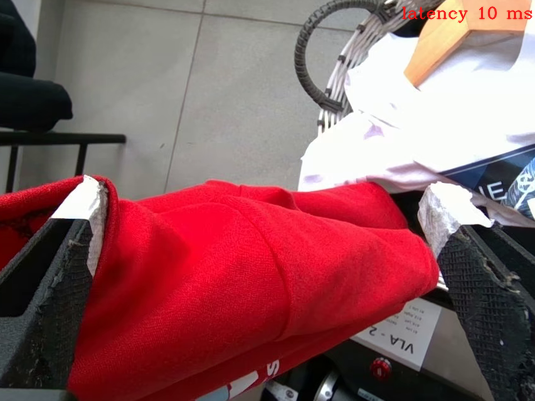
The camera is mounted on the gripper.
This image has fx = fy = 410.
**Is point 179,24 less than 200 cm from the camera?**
yes

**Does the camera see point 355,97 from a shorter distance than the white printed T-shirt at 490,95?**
no

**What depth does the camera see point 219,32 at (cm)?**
101.0 cm

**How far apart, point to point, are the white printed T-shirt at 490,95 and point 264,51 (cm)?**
62.5 cm

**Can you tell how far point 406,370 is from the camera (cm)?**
56.5 cm

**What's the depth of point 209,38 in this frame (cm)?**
102.7 cm

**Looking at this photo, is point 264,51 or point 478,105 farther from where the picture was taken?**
point 264,51

